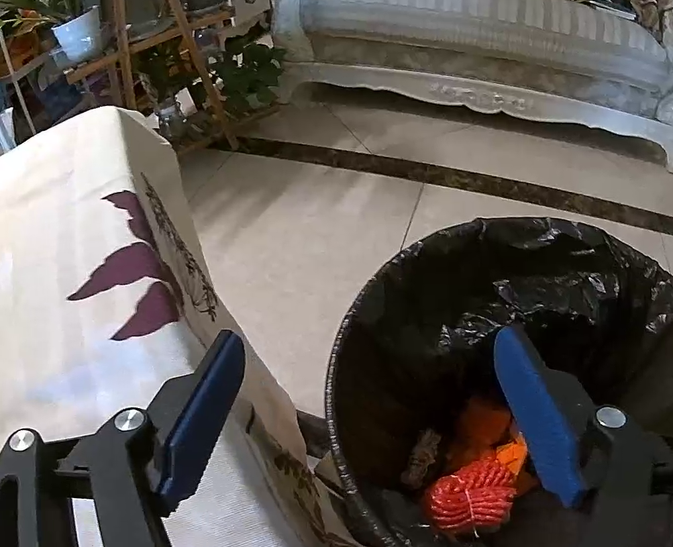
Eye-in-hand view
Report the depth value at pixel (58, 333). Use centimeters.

16.7

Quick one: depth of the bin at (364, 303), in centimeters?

25.9

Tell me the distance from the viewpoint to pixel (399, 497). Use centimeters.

19.6

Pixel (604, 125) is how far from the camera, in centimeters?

116.5

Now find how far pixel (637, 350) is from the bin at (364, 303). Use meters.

0.218

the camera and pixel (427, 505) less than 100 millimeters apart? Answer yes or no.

no

